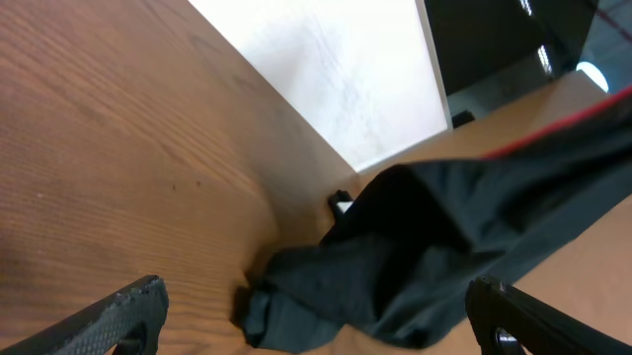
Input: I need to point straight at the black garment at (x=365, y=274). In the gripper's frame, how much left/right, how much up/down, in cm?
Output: 4.5 centimetres to the right, 14.2 centimetres down
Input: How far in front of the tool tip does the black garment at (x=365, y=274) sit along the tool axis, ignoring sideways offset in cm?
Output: About 16.1 centimetres
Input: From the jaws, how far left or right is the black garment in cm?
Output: 4.5 centimetres to the right
